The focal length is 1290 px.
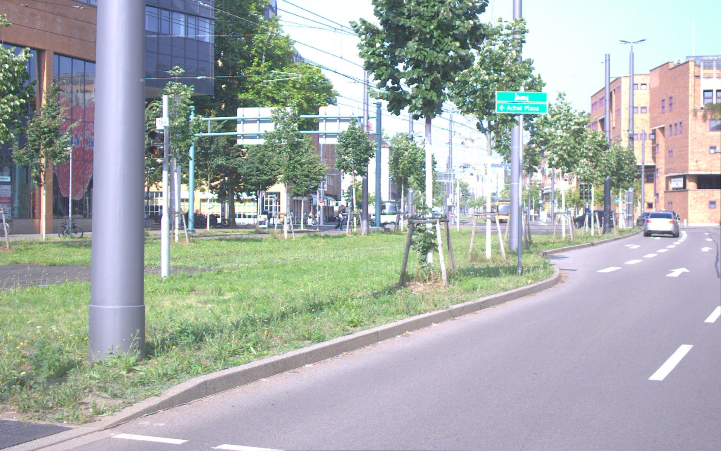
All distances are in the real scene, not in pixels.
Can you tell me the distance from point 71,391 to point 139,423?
77 centimetres

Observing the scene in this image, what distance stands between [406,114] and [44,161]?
42411 mm

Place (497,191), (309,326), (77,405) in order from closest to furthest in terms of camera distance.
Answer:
(77,405) < (309,326) < (497,191)

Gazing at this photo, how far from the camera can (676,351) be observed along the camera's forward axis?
43.8 feet

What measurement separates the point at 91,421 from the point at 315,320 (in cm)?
603

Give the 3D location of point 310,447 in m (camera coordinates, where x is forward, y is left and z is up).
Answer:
(8.03, 0.30, -1.40)

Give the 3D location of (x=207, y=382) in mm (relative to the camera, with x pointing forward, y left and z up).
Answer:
(9673, 1129, -1207)

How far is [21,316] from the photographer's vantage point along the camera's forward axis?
16386mm

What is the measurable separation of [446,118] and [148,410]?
11.8 m

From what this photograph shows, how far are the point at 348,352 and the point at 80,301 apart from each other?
6.88 m

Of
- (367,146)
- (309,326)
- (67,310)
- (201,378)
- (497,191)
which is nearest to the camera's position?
(201,378)

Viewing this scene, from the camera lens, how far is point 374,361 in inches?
473

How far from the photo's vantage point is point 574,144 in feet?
173

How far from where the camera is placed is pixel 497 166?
31.4m

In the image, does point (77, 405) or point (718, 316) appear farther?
point (718, 316)

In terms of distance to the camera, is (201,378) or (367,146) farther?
(367,146)

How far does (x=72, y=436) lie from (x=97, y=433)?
0.17 meters

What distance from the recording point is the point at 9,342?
1229cm

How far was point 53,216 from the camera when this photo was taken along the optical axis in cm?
7363

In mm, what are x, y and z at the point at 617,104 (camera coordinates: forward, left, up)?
(68151, -13724, 6108)

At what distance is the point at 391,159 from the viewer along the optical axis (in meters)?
74.5

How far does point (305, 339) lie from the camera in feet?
41.4

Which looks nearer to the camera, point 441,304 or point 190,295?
point 441,304
